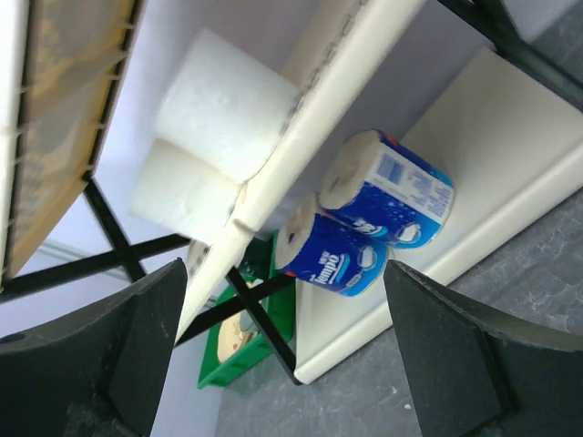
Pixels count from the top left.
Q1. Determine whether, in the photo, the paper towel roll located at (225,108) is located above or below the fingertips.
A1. In the photo, the paper towel roll located at (225,108) is above the fingertips.

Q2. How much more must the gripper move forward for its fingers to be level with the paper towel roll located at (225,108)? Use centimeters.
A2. Close to 18.6cm.

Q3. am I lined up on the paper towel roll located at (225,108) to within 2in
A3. No

